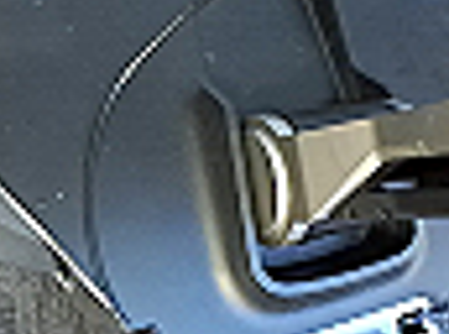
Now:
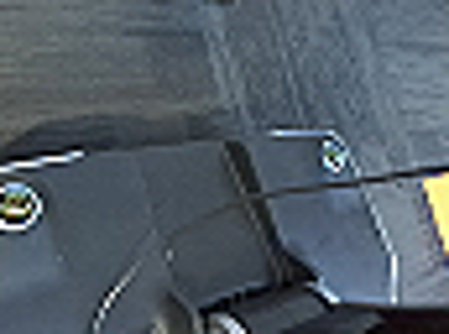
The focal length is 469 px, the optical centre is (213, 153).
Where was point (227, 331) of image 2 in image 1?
[267, 127]
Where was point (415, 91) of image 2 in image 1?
out of view
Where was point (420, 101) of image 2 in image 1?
out of view
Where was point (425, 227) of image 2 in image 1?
out of view
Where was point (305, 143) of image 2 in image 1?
out of view
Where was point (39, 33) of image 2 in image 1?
out of view
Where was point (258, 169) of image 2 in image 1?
out of view
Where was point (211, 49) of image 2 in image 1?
out of view
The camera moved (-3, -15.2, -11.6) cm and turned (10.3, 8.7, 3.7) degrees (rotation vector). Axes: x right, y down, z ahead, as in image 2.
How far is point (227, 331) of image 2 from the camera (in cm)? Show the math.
Same point in image 1: (267, 127)
Lens distortion: small
With the camera's turn undone = (267, 127) rotated by (-10.3, -8.7, -3.7) degrees = (196, 211)
Shift in y = 211 − 331 = -120 px
Pixels from centre = 211 − 153 = 58 px
Depth = (focal length × move down − pixels from centre × move ahead) / shift = (469 × (-15.2) − 58 × (-11.6)) / (-120) = (-7128.8 − (-672.8)) / (-120) = -6456 / (-120) = 53.8 cm
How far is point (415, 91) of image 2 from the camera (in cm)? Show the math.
Same point in image 1: out of view, so can't triangulate
Depth by eye ≈ 150.6 cm
